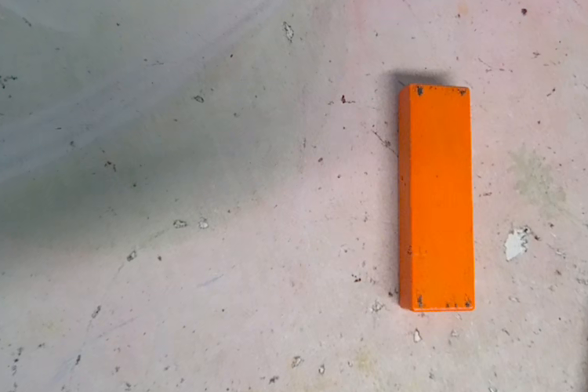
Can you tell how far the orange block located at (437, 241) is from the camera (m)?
0.217

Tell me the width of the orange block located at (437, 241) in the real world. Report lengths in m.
0.031

